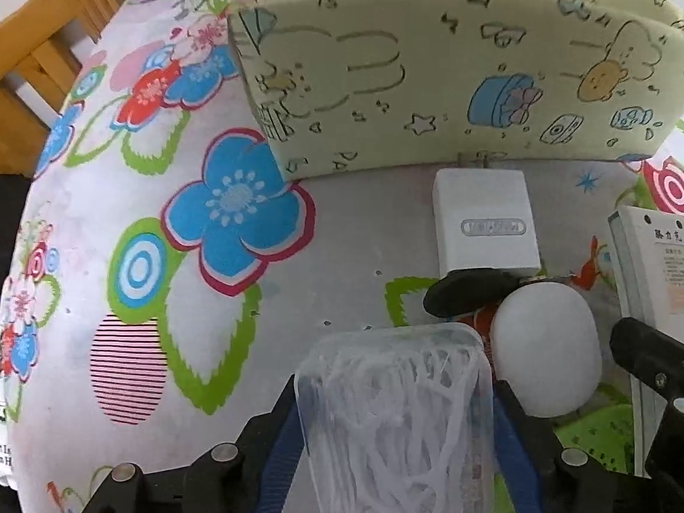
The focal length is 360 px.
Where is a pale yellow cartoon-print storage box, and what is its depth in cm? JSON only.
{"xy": [371, 60], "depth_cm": 10.1}
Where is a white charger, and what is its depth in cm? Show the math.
Location: (482, 207)
Edge pixels: (435, 222), (533, 222)
Apparent size = 533 − 435 = 98 px
True size ≈ 4.0 cm
Distance = focal length × true size / apparent size = 360 × 4.0 / 98 = 14.7 cm
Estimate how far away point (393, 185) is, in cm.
16.9
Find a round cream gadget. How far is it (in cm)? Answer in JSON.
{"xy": [544, 340], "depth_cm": 13.3}
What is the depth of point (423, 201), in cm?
16.6
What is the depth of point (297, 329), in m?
0.149
